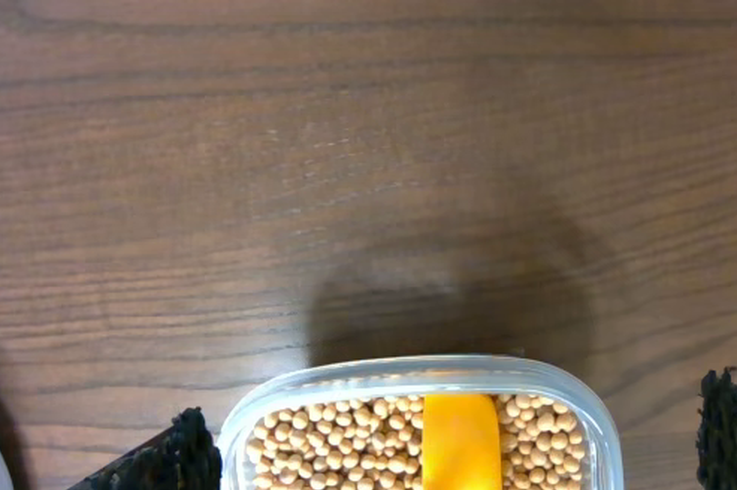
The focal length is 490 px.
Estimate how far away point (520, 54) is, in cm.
22.8
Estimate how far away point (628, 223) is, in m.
0.240
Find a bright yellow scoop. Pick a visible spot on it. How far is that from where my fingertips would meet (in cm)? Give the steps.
Where the fingertips would meet: at (438, 444), depth ≈ 9.5 cm
Bright yellow scoop: at (462, 433), depth ≈ 18.9 cm
Ahead = object depth - fingertip depth = 18.9 - 9.5 = 9.4 cm
Right of the fingertips ≈ 0.9 cm
Down from the fingertips ≈ 3.1 cm
Total distance = √(ahead² + right² + down²) = √(9.4² + 0.9² + 3.1²) = 9.9 cm
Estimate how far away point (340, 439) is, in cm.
20.1
